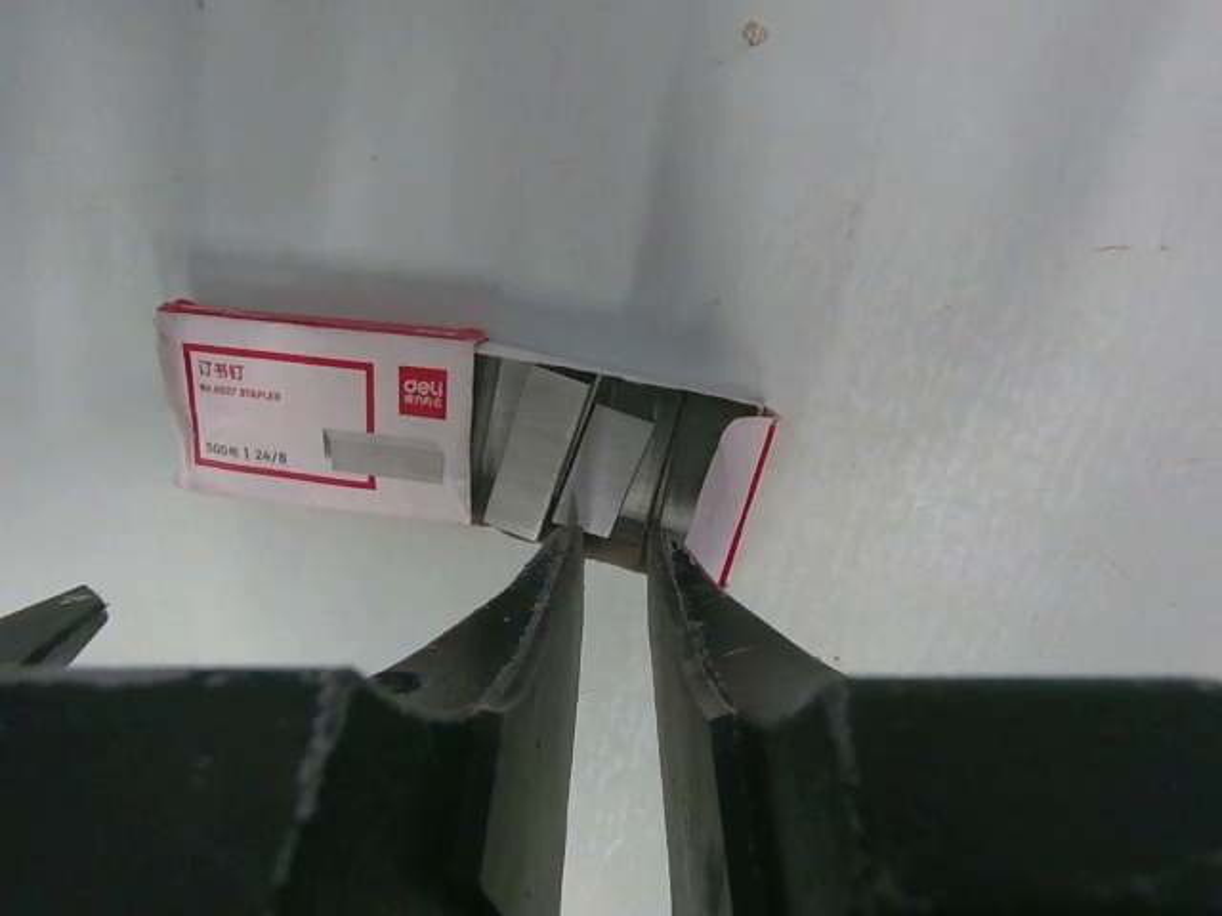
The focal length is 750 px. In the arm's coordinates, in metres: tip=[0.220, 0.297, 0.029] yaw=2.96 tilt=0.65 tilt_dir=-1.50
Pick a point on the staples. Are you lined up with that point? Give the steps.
Staples: pixel (545, 451)
Spot straight below the gripper: (618, 538)
Offset right in the image ≈ -0.015 m
Offset up in the image ≈ 0.019 m
Image right, in the arm's axes = (cos(yaw), sin(yaw)) = (cos(2.96), sin(2.96)) = (-0.984, 0.181)
Image up, in the arm's axes = (-sin(yaw), cos(yaw)) = (-0.181, -0.984)
Move = offset right · image right + offset up · image up = -0.015 · (-0.984, 0.181) + 0.019 · (-0.181, -0.984) = (0.011, -0.021) m
Goal = tip + move = (0.220, 0.297) + (0.011, -0.021) = (0.231, 0.276) m
Distance to move = √(0.011² + (-0.021)²) = 0.024 m
Lined up (within 0.02 m)? 0.024 ≥ 0.02, so no
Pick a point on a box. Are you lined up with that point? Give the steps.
Box: pixel (316, 411)
Spot straight below the gripper: (618, 538)
Offset right in the image ≈ -0.062 m
Offset up in the image ≈ 0.026 m
Image right, in the arm's axes = (cos(yaw), sin(yaw)) = (cos(2.96), sin(2.96)) = (-0.984, 0.181)
Image up, in the arm's axes = (-sin(yaw), cos(yaw)) = (-0.181, -0.984)
Move = offset right · image right + offset up · image up = -0.062 · (-0.984, 0.181) + 0.026 · (-0.181, -0.984) = (0.056, -0.037) m
Goal = tip + move = (0.220, 0.297) + (0.056, -0.037) = (0.276, 0.260) m
Distance to move = √(0.056² + (-0.037)²) = 0.067 m
Lined up (within 0.02 m)? 0.067 ≥ 0.02, so no
